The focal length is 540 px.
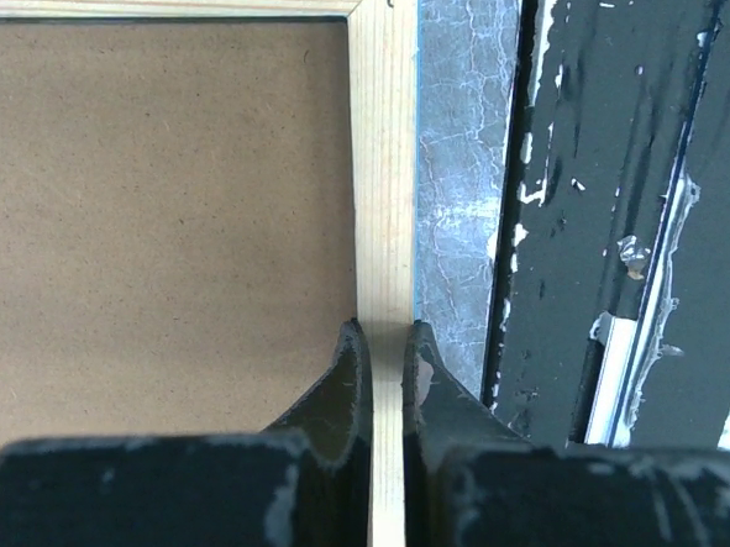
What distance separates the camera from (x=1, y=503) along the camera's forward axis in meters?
0.034

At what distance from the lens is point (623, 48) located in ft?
0.584

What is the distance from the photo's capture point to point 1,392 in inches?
6.64

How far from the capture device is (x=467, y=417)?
3.24 inches

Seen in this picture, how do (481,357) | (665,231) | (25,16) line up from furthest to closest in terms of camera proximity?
(481,357), (665,231), (25,16)

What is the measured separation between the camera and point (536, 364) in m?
0.232

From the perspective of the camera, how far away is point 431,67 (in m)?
0.181

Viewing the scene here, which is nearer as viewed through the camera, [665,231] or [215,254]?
[215,254]

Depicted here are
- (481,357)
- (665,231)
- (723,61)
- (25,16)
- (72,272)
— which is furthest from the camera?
(481,357)

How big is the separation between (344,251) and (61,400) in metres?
0.100

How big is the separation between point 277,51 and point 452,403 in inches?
3.51

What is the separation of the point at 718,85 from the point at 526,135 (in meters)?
0.069

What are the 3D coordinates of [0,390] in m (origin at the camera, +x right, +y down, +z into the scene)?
(-0.110, 0.036, 0.169)

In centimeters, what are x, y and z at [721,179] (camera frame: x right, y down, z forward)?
(13.6, -3.6, 19.4)

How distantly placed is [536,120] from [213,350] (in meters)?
0.135

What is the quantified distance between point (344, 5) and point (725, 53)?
0.145 m

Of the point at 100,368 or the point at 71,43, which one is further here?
the point at 100,368

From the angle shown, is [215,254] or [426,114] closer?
[215,254]

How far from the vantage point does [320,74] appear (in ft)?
0.414

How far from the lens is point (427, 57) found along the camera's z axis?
0.591 ft

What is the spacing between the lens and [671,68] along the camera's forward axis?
18.0 centimetres

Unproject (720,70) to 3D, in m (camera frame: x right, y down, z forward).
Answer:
(0.125, -0.071, 0.178)

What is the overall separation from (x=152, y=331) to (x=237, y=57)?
0.080m
